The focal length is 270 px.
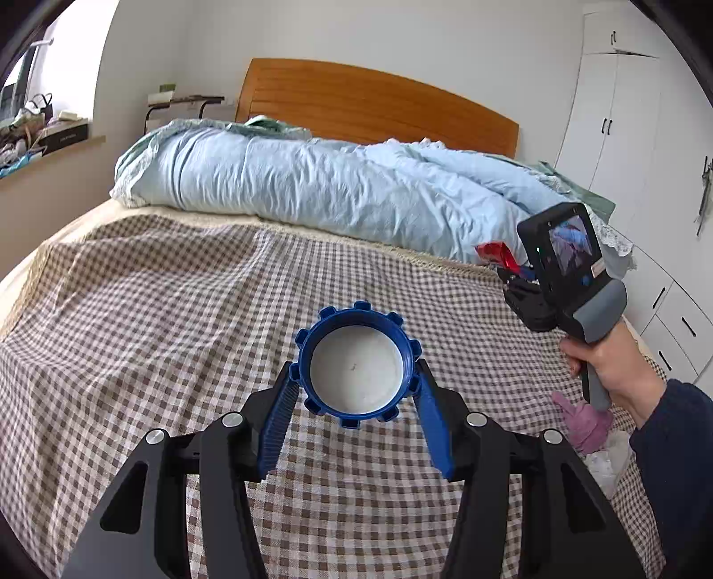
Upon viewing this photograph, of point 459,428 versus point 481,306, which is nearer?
point 459,428

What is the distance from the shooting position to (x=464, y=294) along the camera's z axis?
0.442 metres

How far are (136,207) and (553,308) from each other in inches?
31.00

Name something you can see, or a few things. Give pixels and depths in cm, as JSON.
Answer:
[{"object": "blue cap", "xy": [357, 369], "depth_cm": 11.8}]

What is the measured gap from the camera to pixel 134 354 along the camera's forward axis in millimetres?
198

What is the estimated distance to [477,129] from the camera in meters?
1.348

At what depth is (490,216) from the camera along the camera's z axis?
46.5cm

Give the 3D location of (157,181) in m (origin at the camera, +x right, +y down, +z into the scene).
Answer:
(-0.430, -0.261, 0.448)

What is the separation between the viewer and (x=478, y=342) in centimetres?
36.9

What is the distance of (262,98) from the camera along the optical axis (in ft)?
3.992

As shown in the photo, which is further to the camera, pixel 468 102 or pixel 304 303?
pixel 468 102

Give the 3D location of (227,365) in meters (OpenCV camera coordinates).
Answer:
(-0.116, 0.061, 0.229)

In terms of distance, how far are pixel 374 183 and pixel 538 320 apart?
14.92 inches

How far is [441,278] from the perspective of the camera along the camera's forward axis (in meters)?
0.464

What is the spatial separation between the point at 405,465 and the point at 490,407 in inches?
5.55

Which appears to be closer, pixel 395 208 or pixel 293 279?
pixel 293 279

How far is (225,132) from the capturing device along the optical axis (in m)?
0.522

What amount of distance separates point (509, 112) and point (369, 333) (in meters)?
2.009
